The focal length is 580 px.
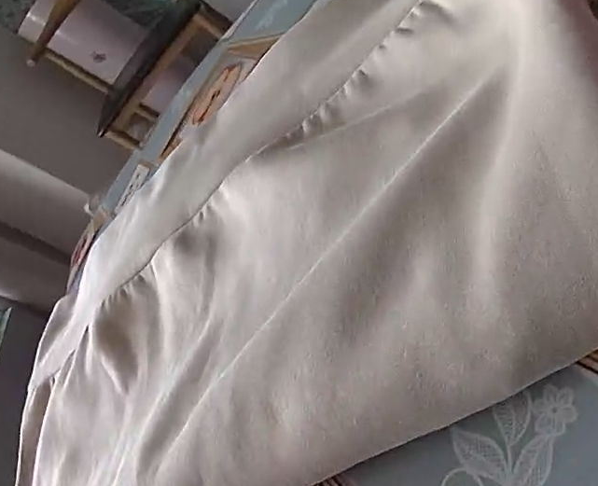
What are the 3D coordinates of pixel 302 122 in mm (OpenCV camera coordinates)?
(0, -57, 271)

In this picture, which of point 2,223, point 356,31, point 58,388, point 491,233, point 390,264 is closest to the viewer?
point 491,233

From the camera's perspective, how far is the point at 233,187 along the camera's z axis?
27.9 cm

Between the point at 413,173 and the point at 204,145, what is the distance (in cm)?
17.7

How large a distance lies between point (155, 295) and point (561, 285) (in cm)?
23.3

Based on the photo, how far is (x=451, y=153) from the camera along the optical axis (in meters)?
0.180

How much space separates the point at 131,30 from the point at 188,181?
5.724ft

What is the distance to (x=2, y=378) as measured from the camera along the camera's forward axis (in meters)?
1.426

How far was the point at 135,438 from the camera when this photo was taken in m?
0.266

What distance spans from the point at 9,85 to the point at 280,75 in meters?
1.799

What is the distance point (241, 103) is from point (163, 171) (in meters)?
0.075

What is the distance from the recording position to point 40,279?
1680mm

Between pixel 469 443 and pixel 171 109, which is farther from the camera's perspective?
pixel 171 109

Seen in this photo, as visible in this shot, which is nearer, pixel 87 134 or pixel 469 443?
pixel 469 443

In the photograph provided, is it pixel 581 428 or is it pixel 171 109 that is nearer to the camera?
pixel 581 428

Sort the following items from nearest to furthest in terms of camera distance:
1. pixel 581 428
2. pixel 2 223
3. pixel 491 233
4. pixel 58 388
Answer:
pixel 581 428, pixel 491 233, pixel 58 388, pixel 2 223

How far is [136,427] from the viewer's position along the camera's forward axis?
27.8 cm

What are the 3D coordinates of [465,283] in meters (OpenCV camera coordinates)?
(0.044, 0.010, 0.146)

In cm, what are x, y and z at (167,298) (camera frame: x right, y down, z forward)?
(-6.9, 2.6, 29.7)

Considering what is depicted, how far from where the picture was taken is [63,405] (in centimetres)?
37.5

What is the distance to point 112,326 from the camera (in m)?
0.330

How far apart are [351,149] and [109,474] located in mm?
205

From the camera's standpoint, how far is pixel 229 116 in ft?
1.076
